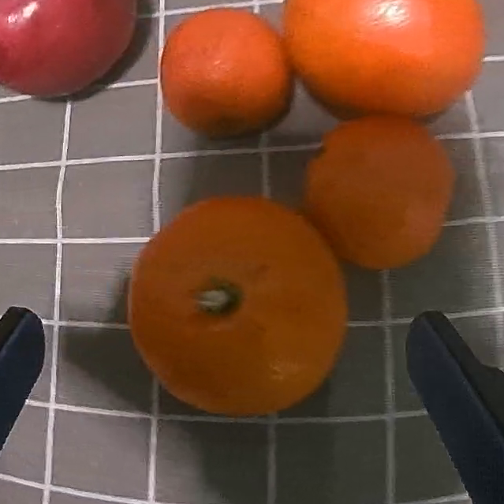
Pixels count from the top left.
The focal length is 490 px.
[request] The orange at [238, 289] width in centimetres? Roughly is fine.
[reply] About 6 cm.
